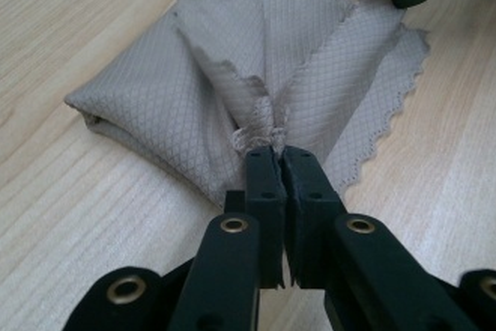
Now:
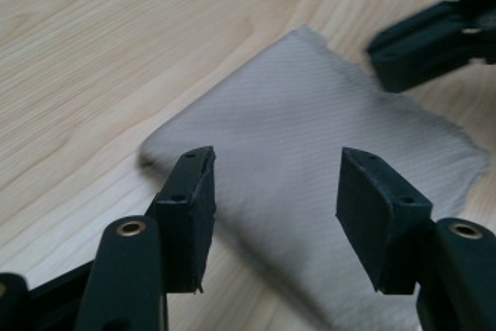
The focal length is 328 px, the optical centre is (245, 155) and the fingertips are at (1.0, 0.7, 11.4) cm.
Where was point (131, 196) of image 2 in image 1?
[88, 157]
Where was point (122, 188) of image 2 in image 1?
[77, 150]
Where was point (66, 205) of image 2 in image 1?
[21, 177]
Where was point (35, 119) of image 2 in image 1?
out of view
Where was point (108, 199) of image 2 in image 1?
[64, 163]
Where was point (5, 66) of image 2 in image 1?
out of view
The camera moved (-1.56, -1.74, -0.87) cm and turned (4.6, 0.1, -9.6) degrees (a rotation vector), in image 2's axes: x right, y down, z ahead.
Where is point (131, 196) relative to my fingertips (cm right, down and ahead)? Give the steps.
In image 1: (88, 157)
Lens distortion: small
Without the rotation = (88, 157) rotated by (-4.6, -0.1, 9.6) degrees = (87, 157)
Parallax in x = 87 - 131 = -44 px
Pixels from centre = 87 - 245 = -158 px
Depth = (focal length * move right - pixels from centre * move ahead) / parallax = (328 * (-1.56) - (-158) * (-0.87)) / (-44) = (-511.68 - 137.46) / (-44) = -649.14 / (-44) = 14.8 cm
Right of the camera = (x - centre x) * depth / focal length = (131 - 245) * 14.8 / 328 = -5.1 cm
Down from the camera = (y - centre y) * depth / focal length = (196 - 155) * 14.8 / 328 = 1.9 cm
Offset = (right, down, depth) - fingertips = (-5.1, 1.9, 14.8) - (1.0, 0.7, 11.4) = (-6.1, 1.2, 3.4) cm
Between the fingers? no
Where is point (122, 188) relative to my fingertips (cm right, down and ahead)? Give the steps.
In image 1: (77, 150)
Lens distortion: small
Without the rotation = (77, 150) rotated by (-4.6, -0.1, 9.6) degrees = (78, 148)
Parallax in x = 78 - 122 = -44 px
Pixels from centre = 78 - 245 = -167 px
Depth = (focal length * move right - pixels from centre * move ahead) / parallax = (328 * (-1.56) - (-167) * (-0.87)) / (-44) = (-511.68 - 145.29) / (-44) = -656.97 / (-44) = 14.9 cm
Right of the camera = (x - centre x) * depth / focal length = (122 - 245) * 14.9 / 328 = -5.6 cm
Down from the camera = (y - centre y) * depth / focal length = (188 - 155) * 14.9 / 328 = 1.5 cm
Offset = (right, down, depth) - fingertips = (-5.6, 1.5, 14.9) - (1.0, 0.7, 11.4) = (-6.6, 0.8, 3.5) cm
Between the fingers? no
